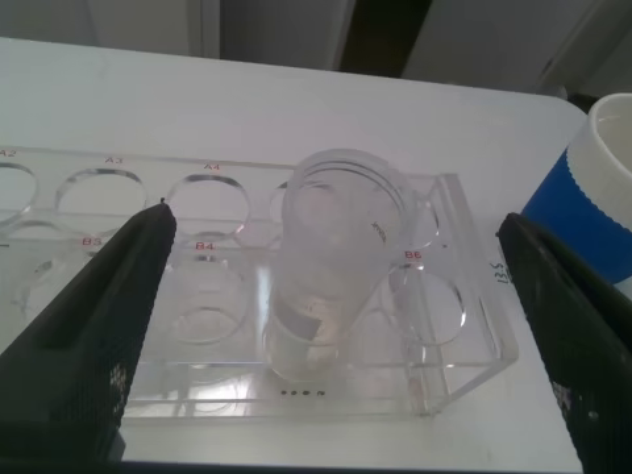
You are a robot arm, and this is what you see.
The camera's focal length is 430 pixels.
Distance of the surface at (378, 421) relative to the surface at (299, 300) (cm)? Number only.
8.9
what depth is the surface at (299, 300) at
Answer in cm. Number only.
12.6
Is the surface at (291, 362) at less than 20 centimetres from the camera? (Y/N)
Y
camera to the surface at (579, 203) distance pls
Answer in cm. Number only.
19.5
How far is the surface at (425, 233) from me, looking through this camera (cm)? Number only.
17.3
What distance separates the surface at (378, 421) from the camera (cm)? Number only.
18.3
